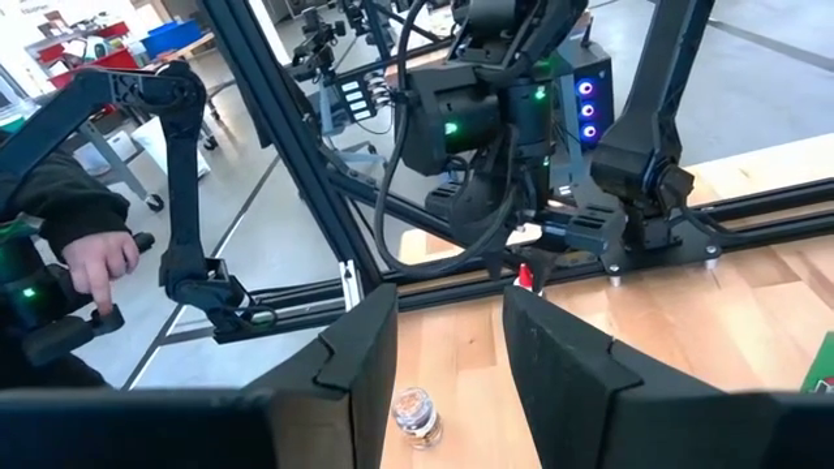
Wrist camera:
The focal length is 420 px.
The vertical component of the small bottle at column 415, row 416's offset from the gripper axis, in the wrist image, is 25.5 cm down.
The left/right gap between the gripper fingers and the small bottle at column 415, row 416 measures 1.2 cm to the left.
